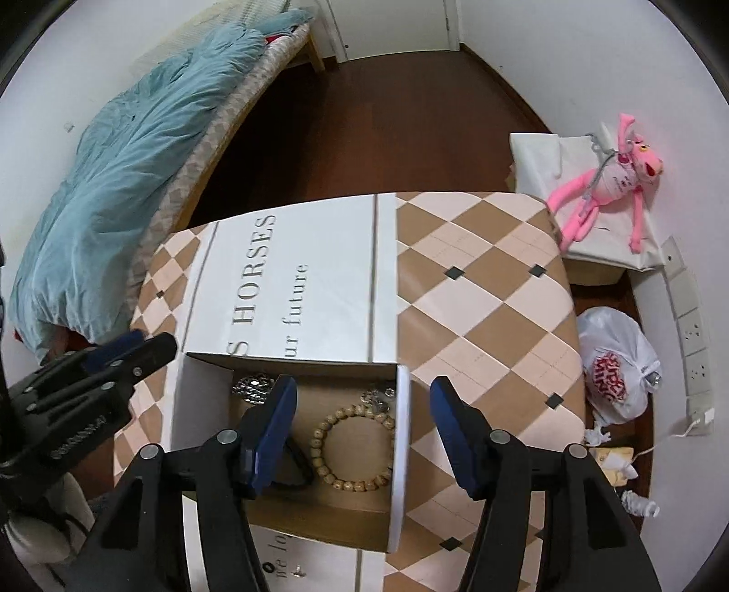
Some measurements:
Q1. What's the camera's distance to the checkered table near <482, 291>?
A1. 23.4 cm, roughly.

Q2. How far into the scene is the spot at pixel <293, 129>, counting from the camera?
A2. 118.1 cm or so.

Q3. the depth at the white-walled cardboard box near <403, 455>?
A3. 13.8 cm.

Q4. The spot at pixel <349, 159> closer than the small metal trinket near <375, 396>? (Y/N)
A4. N.

